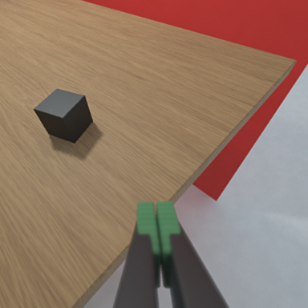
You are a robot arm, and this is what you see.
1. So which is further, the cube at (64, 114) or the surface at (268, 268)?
surface at (268, 268)
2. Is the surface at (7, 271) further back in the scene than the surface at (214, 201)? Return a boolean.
false
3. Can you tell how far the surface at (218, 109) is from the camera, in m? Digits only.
0.291
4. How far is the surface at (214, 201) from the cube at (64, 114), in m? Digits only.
1.030
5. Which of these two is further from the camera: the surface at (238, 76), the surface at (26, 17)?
surface at (26, 17)
